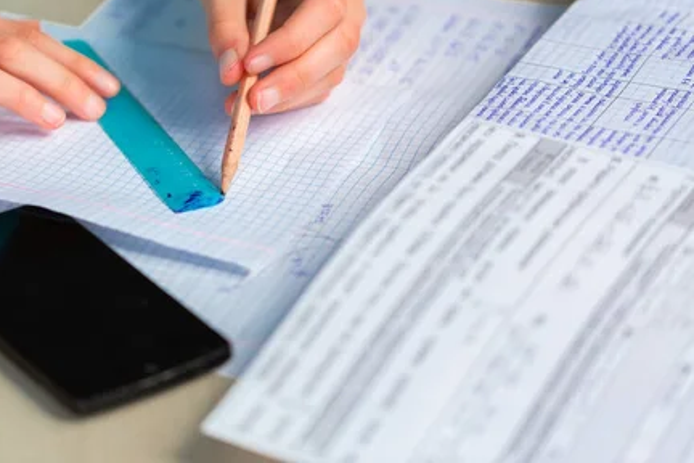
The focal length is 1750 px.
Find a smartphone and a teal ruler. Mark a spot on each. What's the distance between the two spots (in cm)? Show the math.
Smartphone: at (65, 309), depth ≈ 66.3 cm
Teal ruler: at (153, 148), depth ≈ 77.7 cm
Offset in the image plane ≈ 6.7 cm
Depth offset = 77.7 - 66.3 = 11.4 cm
Distance = √(offset in the image plane² + depth offset²) = √(6.7² + 11.4²) = 13.2 cm
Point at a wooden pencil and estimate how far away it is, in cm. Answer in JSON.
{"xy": [264, 23], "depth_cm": 77.9}
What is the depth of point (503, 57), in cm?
82.1
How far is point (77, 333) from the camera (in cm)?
65.2
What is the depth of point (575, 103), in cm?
75.5
